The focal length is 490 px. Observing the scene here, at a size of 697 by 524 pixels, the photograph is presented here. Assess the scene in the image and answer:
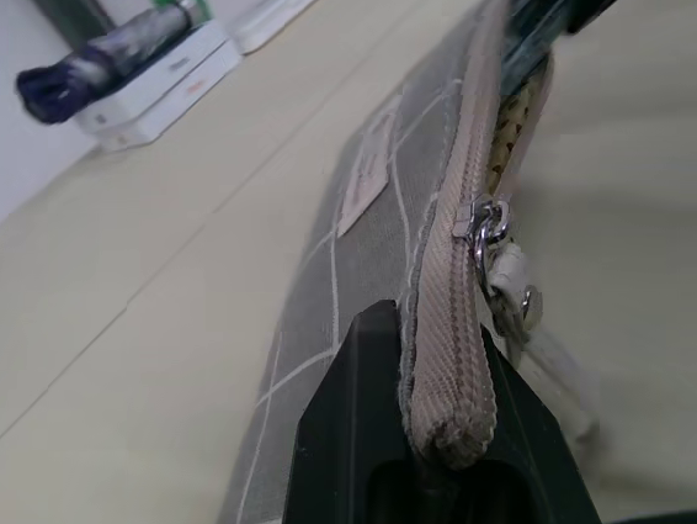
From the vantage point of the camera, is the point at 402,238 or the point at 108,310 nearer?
the point at 402,238

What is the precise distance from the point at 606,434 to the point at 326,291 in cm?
8.3

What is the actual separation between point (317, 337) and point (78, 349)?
194 millimetres

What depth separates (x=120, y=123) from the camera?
1.629ft

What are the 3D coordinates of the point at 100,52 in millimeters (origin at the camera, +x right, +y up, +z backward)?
(-249, 211, -498)

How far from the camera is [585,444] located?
0.111 meters

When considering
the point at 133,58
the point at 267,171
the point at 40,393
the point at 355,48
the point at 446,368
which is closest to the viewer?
the point at 446,368

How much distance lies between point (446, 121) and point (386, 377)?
73 mm

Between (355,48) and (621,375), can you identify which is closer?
(621,375)

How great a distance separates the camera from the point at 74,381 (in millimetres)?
248

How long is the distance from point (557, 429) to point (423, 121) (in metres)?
0.097

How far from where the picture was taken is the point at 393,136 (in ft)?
0.520

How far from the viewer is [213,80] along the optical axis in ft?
1.821

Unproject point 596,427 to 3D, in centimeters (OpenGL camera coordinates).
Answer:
(5.9, -3.9, -11.2)

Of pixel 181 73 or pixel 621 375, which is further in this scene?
pixel 181 73

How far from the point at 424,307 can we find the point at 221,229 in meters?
0.242

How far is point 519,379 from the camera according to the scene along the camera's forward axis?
68mm

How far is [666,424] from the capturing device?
4.18 inches

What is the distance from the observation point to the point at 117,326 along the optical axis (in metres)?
0.270

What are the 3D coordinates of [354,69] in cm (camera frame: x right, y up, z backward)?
(0.4, 15.2, -38.9)

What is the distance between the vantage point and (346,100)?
349 millimetres

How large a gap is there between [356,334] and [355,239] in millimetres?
76

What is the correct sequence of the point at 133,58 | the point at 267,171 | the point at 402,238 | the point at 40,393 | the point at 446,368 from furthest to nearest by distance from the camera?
the point at 133,58 > the point at 267,171 > the point at 40,393 > the point at 402,238 > the point at 446,368
